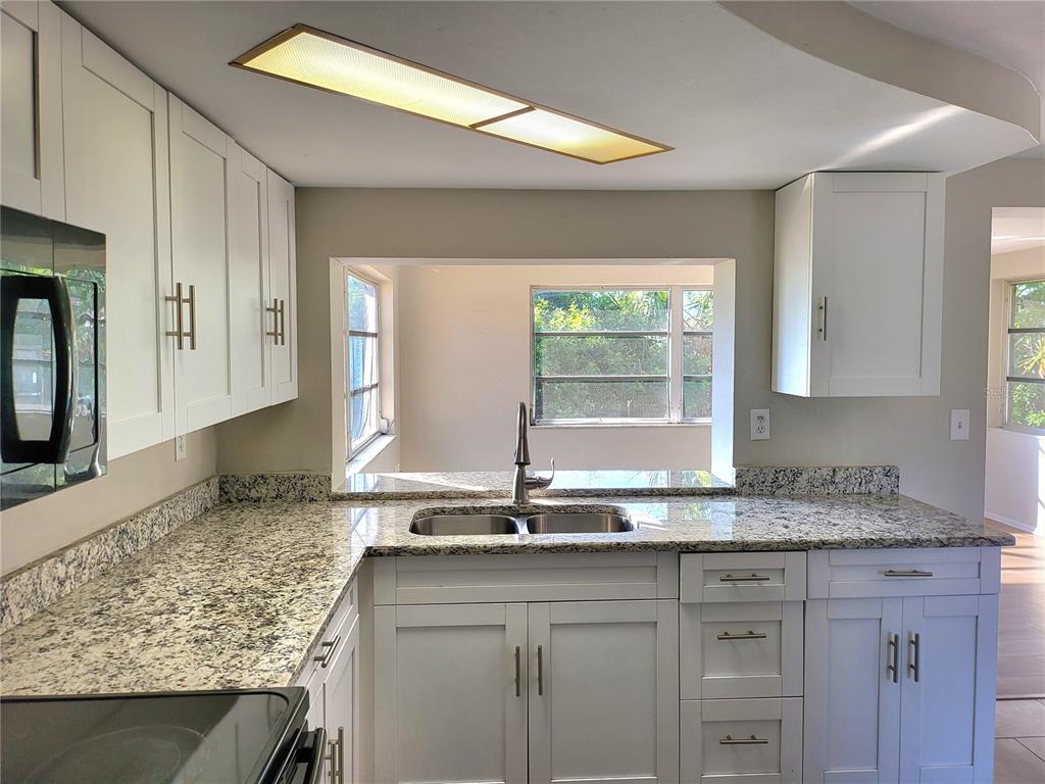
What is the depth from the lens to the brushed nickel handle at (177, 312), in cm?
155.7
